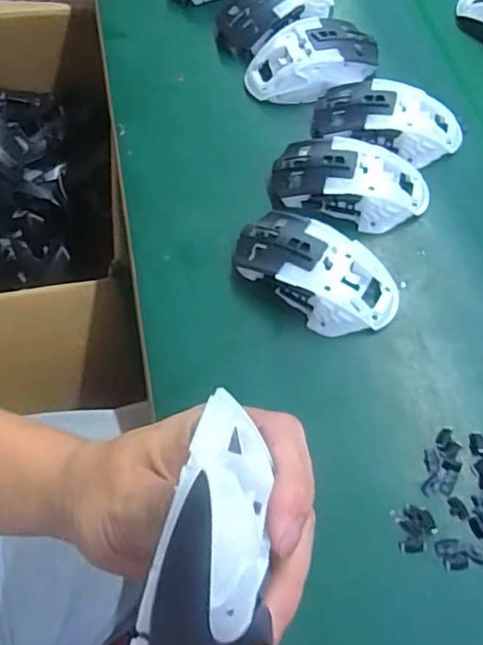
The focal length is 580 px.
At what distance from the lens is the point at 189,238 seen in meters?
0.428

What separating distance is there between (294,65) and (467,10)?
0.190 metres

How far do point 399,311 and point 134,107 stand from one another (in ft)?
0.919

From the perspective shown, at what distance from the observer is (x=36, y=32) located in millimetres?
636

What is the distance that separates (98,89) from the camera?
674 mm

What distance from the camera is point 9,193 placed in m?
0.647

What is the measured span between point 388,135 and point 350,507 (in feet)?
0.864

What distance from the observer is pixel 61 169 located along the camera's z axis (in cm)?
66.6

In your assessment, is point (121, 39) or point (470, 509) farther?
point (121, 39)

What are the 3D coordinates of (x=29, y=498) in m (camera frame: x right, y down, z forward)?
(-0.099, 0.080, 0.290)

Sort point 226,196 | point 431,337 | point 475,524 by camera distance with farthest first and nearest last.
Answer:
point 226,196 → point 431,337 → point 475,524

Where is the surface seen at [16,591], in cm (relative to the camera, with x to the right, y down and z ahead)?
(-15.0, 17.6, 42.2)

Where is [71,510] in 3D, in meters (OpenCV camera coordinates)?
(-0.073, 0.079, 0.267)

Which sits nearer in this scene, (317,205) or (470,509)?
(470,509)

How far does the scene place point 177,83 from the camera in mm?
489

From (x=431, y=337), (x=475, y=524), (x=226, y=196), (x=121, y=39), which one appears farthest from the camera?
(x=121, y=39)

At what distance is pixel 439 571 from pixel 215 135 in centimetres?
34.4

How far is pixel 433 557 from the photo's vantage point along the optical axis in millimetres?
349

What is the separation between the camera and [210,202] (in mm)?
440

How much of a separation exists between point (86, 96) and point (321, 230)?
429 mm

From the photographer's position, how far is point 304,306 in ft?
1.320

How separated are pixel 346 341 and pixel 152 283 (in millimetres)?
144

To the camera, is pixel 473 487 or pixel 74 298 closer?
pixel 473 487
